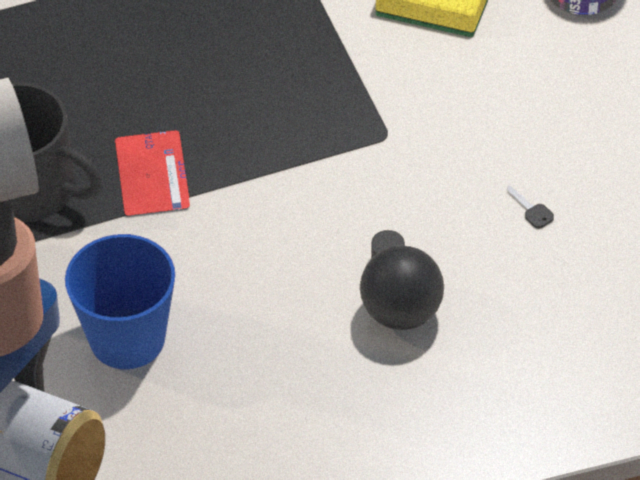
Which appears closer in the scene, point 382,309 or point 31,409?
point 31,409

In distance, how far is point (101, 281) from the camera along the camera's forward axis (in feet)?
6.64

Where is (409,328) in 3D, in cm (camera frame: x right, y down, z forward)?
(7.0, 6.9, 201.7)

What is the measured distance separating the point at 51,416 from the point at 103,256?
17.83 inches

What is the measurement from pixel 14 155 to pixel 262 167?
72.1 centimetres

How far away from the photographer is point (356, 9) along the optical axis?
7.430 feet

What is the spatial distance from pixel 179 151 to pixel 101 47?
0.14 metres

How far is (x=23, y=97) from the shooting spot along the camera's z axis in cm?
211.3

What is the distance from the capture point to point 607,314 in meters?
2.05

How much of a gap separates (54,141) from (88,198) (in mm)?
62

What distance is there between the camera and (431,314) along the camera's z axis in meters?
2.01

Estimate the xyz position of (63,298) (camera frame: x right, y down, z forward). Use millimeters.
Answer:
(-206, 47, 2065)

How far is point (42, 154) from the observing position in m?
2.06

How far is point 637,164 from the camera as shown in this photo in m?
2.15

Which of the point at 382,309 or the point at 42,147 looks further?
the point at 42,147

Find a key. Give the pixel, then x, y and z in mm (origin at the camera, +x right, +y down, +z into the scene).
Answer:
(533, 211), at (175, -23, 2111)

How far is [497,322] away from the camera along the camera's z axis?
6.704 ft

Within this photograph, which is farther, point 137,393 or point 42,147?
point 42,147

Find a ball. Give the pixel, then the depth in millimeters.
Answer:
[401,287], 1991 millimeters
